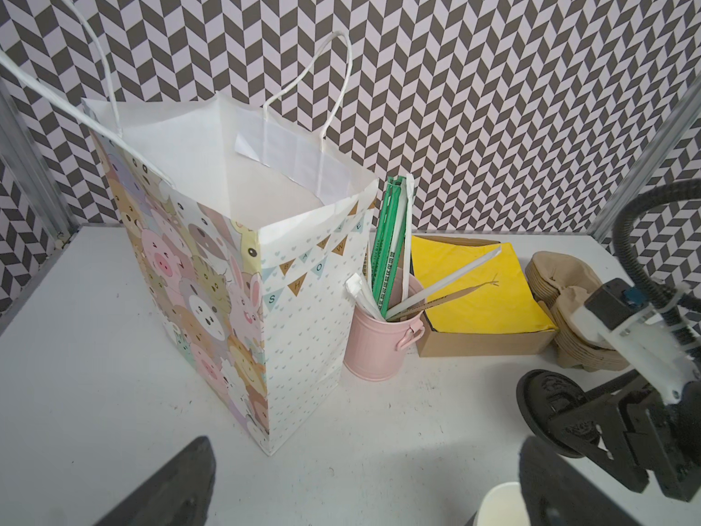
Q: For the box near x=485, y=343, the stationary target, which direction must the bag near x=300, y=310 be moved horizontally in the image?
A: right
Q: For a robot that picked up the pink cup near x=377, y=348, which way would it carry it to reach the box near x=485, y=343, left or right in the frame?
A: right
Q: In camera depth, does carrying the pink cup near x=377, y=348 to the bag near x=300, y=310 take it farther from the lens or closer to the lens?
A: closer
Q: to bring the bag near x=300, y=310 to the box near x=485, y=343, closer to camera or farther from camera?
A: farther
